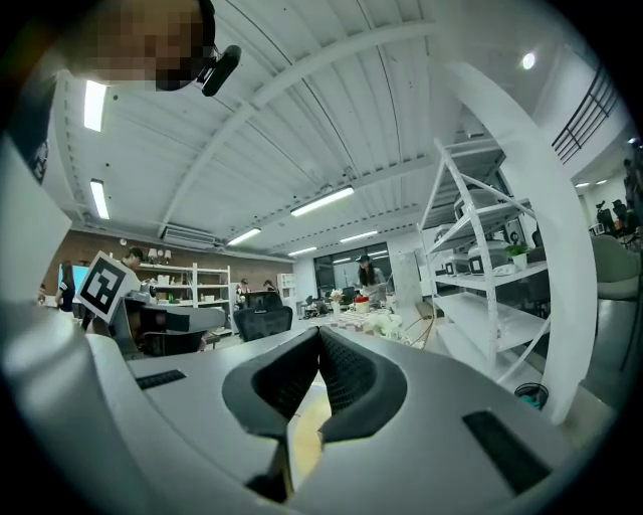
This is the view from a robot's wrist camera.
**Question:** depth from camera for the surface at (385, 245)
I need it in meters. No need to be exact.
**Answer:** 5.2

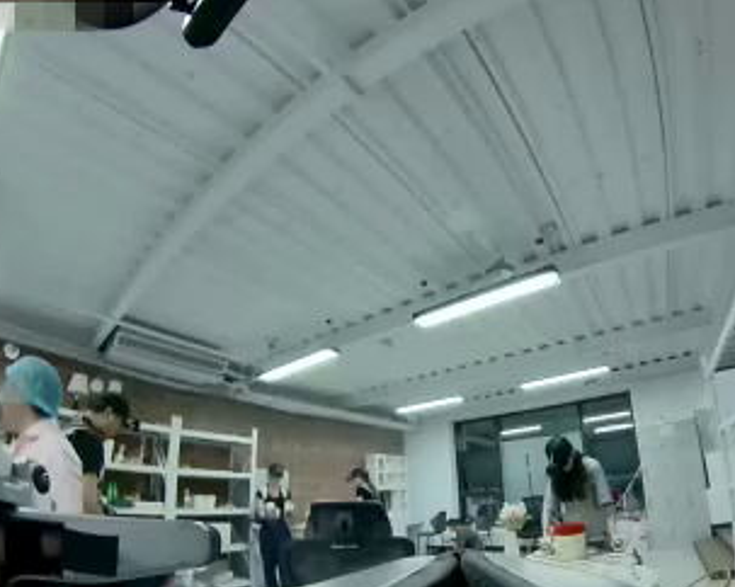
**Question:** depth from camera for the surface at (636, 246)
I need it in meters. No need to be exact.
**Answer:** 2.2

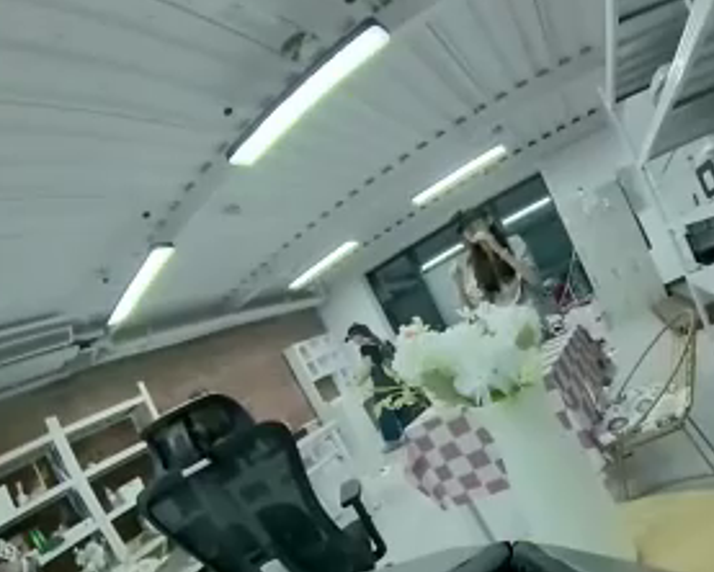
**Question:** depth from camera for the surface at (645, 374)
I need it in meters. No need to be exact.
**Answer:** 2.3

